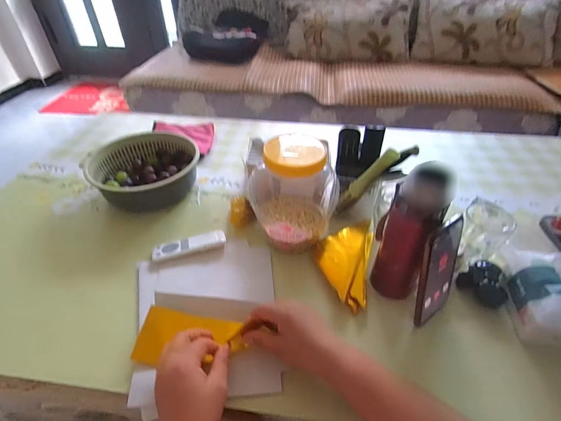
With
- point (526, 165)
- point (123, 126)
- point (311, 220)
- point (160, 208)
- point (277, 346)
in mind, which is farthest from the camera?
point (123, 126)

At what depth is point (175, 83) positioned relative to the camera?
1359 mm

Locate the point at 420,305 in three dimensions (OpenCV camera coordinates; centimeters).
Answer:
(19.6, 13.3, 43.6)

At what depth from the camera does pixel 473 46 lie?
1.51m

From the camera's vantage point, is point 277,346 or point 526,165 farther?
point 526,165

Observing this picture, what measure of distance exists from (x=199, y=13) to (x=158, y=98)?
2.569 ft

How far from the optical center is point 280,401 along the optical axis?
15.42 inches

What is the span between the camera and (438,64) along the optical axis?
1565 mm

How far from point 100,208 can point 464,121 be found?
1341 mm

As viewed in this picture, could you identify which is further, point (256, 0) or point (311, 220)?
point (256, 0)

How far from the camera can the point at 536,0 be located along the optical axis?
1.52m

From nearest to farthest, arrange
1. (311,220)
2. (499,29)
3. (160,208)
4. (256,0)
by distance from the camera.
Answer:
(311,220) < (160,208) < (499,29) < (256,0)

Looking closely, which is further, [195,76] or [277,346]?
[195,76]

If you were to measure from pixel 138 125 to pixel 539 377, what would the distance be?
40.02 inches

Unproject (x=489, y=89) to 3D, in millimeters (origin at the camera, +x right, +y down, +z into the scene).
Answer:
(837, -485, 1249)

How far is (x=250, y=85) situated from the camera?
1329 mm

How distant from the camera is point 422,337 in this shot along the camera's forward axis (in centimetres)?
45.3

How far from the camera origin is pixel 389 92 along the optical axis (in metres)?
1.35

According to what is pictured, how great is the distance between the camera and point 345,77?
4.782 ft

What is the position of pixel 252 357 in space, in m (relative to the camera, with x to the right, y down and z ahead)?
(-0.038, 0.195, 0.413)

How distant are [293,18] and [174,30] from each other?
1.21 m

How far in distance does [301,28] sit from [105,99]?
63.62 inches

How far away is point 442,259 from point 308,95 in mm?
1047
